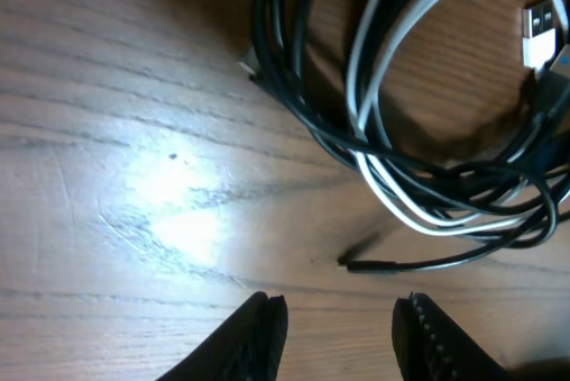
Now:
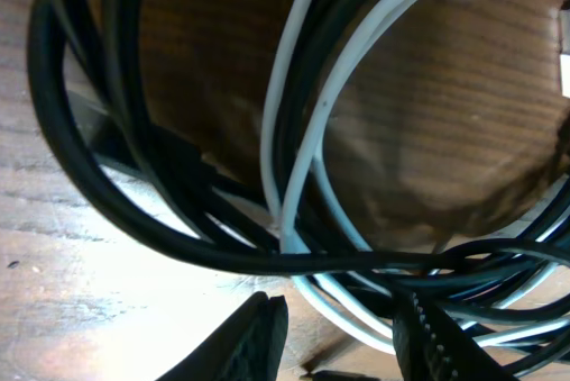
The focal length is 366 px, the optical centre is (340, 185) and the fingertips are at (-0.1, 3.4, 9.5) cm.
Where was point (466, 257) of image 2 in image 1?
[460, 174]
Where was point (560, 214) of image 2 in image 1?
[522, 143]
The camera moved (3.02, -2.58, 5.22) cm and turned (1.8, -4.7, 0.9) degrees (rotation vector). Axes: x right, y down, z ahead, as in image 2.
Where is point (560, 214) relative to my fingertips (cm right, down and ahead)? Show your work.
Match in image 1: (522, 143)
Lens distortion: small
Corrected for the turn = (522, 143) rotated by (-1.8, 4.7, -0.9) degrees = (560, 150)
Disparity in y = 150 − 214 = -64 px
Pixels from centre = 150 − 185 = -35 px
Depth = (focal length × move down − pixels from centre × move ahead) ÷ disparity = (366 × (-2.58) − (-35) × 5.22) ÷ (-64) = (-944.28 − (-182.7)) ÷ (-64) = -761.58 ÷ (-64) = 11.9 cm
Right of the camera = (x − centre x) × depth ÷ focal length = (560 − 340) × 11.9 ÷ 366 = 7.2 cm
Down from the camera = (y − centre y) × depth ÷ focal length = (214 − 185) × 11.9 ÷ 366 = 0.9 cm
Offset = (right, down, depth) − fingertips = (7.2, 0.9, 11.9) − (-0.1, 3.4, 9.5) = (7.3, -2.5, 2.4) cm
Is that point where the fingertips would close? no
